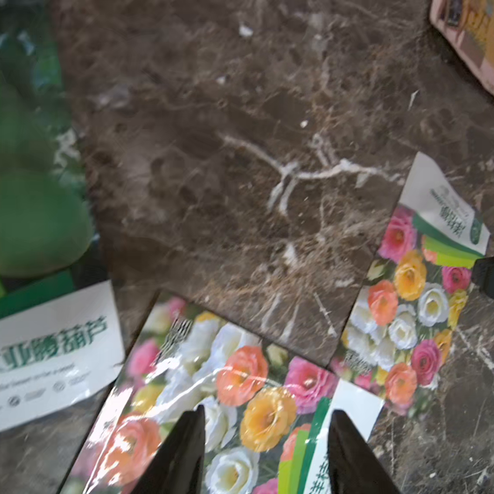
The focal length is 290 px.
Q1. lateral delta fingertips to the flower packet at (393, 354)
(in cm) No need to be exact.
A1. right by 10

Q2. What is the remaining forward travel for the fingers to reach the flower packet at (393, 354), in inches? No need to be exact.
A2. 4

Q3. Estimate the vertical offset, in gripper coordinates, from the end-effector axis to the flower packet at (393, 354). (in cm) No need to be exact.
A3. down by 7

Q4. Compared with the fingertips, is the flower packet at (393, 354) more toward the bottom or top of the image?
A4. top

